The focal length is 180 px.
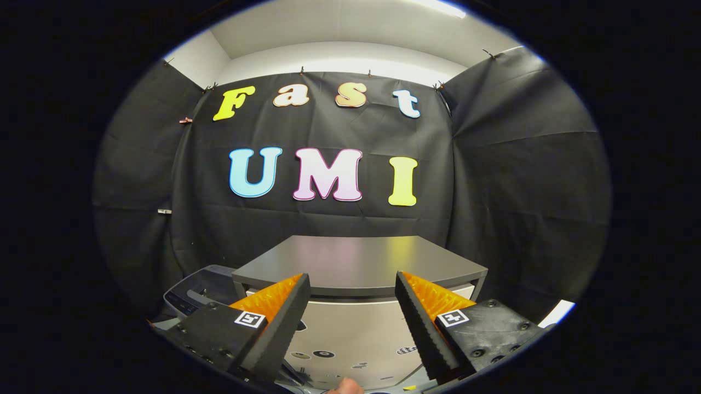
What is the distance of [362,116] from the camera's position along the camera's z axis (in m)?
0.940

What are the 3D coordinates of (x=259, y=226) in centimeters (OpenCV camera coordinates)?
(-50.3, 13.6, 84.9)

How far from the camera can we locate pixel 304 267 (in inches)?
10.50

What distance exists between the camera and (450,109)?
0.935m

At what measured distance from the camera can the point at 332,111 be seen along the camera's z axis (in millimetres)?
920

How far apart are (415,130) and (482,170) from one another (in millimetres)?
484

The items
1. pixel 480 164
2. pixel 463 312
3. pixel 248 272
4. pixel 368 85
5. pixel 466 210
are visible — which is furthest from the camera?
pixel 368 85

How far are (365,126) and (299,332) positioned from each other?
106.2 centimetres

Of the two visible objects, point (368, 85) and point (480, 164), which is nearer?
point (480, 164)

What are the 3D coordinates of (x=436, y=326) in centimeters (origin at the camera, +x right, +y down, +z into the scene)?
(4.2, 7.2, 6.3)

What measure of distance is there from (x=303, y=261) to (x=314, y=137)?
0.827m

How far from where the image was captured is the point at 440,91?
0.971 meters

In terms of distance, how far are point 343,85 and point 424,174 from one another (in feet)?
2.770

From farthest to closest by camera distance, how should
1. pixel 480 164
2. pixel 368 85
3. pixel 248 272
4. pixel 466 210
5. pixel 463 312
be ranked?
pixel 368 85, pixel 466 210, pixel 480 164, pixel 248 272, pixel 463 312

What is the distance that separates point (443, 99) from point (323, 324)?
150.3 cm

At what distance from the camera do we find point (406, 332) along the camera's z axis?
0.219 metres

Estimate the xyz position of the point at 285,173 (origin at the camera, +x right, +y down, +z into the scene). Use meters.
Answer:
(-0.361, -0.188, 0.882)

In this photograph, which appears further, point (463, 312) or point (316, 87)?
point (316, 87)

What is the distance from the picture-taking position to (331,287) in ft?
0.669

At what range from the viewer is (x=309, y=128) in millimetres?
902

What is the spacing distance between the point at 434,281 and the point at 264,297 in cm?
21.0

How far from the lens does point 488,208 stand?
72.9 centimetres

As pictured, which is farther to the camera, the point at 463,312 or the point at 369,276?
the point at 369,276
